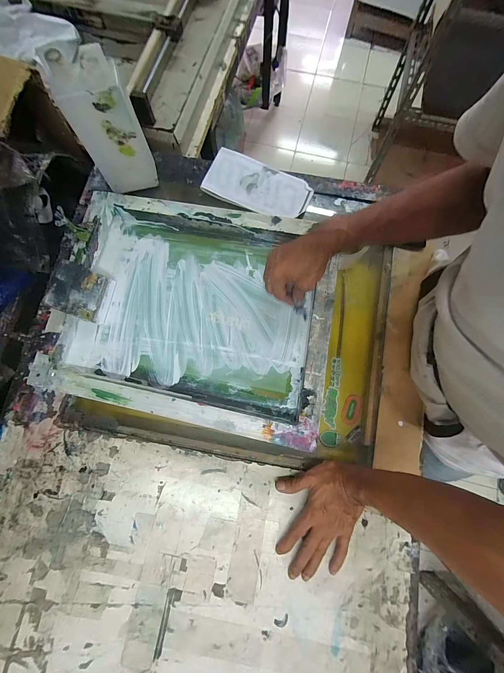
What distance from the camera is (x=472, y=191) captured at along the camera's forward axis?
34.3cm

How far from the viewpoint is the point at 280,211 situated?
0.563m

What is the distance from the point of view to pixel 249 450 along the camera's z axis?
18.42 inches

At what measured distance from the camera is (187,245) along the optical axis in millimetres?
520

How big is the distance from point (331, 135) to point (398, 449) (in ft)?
5.902

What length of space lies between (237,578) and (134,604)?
157 millimetres

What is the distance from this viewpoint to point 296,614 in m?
0.417

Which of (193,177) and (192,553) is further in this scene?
(193,177)

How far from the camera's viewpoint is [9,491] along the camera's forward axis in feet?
1.461

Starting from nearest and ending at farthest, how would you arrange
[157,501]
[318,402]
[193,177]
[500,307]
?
1. [500,307]
2. [318,402]
3. [157,501]
4. [193,177]

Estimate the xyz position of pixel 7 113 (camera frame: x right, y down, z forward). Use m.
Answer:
(-0.435, -0.395, 0.496)

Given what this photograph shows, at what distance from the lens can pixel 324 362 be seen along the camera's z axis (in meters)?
0.415

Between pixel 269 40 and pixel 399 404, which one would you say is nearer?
pixel 399 404

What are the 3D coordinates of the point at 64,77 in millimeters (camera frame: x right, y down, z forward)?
(-252, -346, 374)

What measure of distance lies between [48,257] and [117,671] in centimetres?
75.6

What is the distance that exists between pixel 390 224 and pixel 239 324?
10.42 inches

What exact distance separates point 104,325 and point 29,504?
30.4 centimetres

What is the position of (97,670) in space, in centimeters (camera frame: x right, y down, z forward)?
(-22.0, 47.7, 39.9)

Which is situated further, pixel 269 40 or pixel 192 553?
pixel 269 40

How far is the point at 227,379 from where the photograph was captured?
45.6 centimetres

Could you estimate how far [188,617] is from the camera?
1.354 feet

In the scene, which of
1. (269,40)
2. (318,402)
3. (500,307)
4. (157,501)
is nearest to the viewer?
(500,307)

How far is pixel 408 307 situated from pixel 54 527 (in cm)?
69.6
